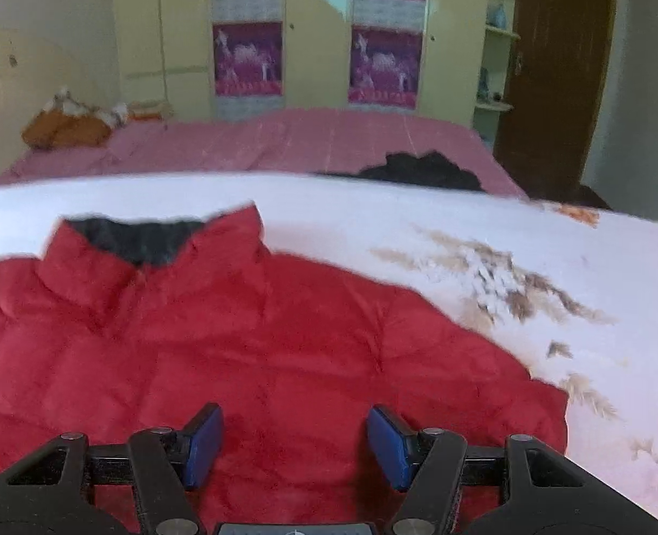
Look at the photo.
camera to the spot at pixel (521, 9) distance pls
2.07 m from the camera.
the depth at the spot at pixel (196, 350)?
The depth is 0.20 m.
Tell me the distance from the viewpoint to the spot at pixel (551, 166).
Close to 2.71 m.
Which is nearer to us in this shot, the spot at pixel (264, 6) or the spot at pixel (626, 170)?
The spot at pixel (264, 6) is closer to the camera.
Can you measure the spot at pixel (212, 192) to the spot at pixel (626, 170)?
I'd say 3.01 m.
